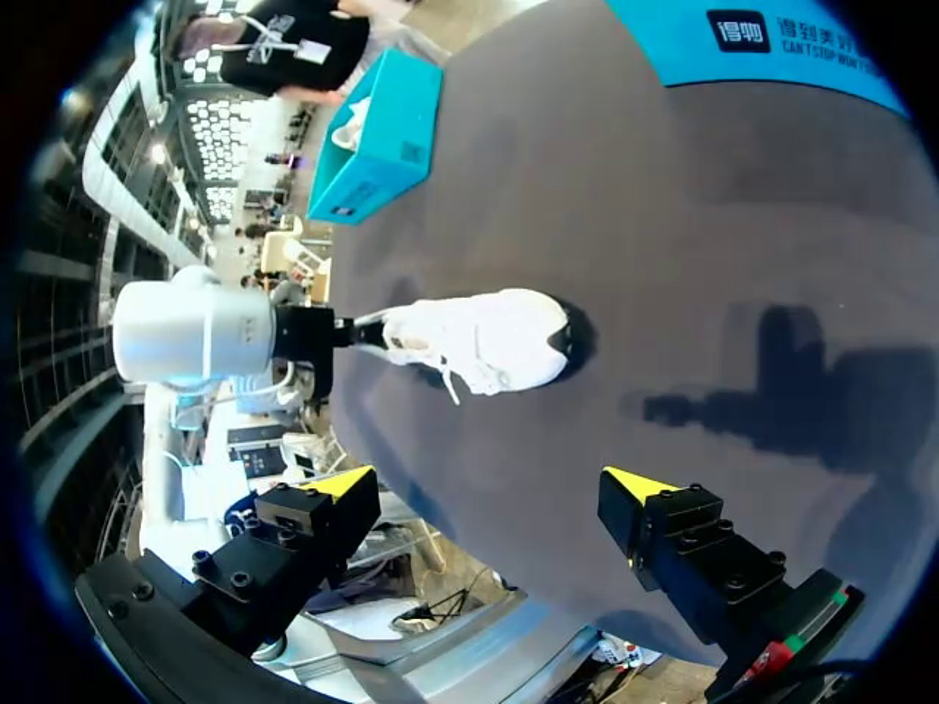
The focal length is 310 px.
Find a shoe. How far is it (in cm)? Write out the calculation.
Location: (484, 339)
Edges: (457, 298), (469, 390)
Span in pixels = sqrt((469 - 457)^2 + (390 - 298)^2) = 93 px
Real span ≈ 9.2 cm
Depth = focal length * real span / span in pixels = 310 * 9.2 / 93 = 30.7 cm
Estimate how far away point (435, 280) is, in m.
0.46
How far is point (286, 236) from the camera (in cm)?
220.9
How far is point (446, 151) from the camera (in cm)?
42.9
